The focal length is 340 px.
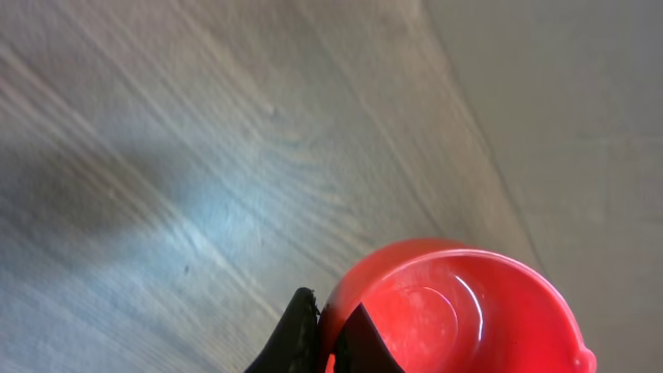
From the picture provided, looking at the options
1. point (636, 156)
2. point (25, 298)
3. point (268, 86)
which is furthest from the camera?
point (636, 156)

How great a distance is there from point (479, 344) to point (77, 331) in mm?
259

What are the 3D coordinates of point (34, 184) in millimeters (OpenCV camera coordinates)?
(-191, -2, 214)

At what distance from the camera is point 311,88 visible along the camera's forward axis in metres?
0.329

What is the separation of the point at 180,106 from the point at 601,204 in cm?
54.0

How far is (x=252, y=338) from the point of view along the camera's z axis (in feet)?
0.996

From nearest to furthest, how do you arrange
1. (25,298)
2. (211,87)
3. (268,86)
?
1. (25,298)
2. (211,87)
3. (268,86)

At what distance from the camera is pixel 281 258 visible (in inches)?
12.47

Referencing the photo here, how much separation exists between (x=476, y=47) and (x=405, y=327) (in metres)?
0.409

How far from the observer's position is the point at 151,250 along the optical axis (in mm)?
254

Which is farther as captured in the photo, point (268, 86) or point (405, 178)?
point (405, 178)

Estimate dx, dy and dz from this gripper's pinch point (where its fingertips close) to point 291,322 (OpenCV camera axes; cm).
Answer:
(-0.8, -0.5, -2.4)

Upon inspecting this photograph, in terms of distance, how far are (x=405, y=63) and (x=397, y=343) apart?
1.197 feet

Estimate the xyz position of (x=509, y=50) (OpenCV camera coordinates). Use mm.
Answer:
(206, -161, 391)

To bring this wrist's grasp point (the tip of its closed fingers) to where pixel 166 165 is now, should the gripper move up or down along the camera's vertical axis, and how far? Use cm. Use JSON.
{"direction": "up", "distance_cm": 5.1}

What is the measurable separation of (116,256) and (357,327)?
0.236m

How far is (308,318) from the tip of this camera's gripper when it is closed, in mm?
20

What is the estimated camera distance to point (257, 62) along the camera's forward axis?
0.296 meters

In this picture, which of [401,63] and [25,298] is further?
[401,63]

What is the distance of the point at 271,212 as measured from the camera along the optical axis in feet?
1.017

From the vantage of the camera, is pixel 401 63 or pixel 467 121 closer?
pixel 401 63

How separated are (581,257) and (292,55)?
1.857ft

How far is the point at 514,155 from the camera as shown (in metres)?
0.494

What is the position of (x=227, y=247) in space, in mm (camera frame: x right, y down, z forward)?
(-90, 51, 287)

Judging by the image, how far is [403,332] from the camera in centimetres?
10.2

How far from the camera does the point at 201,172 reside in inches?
10.74

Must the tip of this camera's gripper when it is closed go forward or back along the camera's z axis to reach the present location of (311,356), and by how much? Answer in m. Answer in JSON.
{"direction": "back", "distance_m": 0.023}
